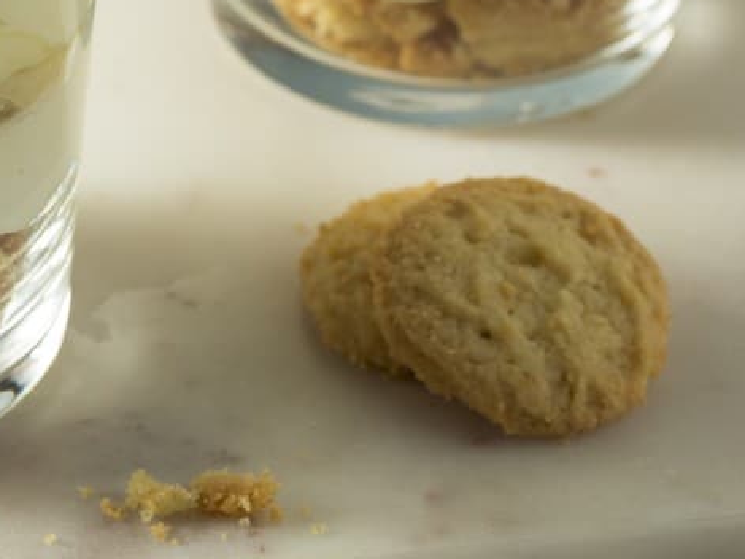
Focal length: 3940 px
Q1. Determine the physical width of the round butter cookie at <521, 307>.
A1. 4.1 centimeters

